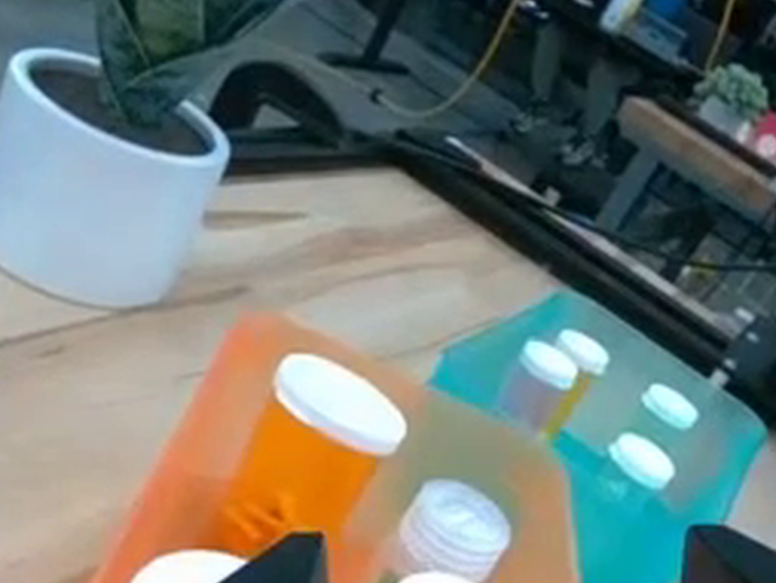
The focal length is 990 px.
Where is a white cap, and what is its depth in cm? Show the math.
Pixel: (328, 395)
Opposite edges: (279, 370), (401, 439)
Apparent size = sqrt((401 - 279)^2 + (439 - 370)^2) = 140 px
Actual size ≈ 4.2 cm
Distance = focal length * actual size / apparent size = 990 * 4.2 / 140 = 29.7 cm
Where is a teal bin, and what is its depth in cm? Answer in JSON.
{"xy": [633, 523], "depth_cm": 39.4}
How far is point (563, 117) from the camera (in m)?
3.833
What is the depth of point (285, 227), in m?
0.598
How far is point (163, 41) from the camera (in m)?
0.404
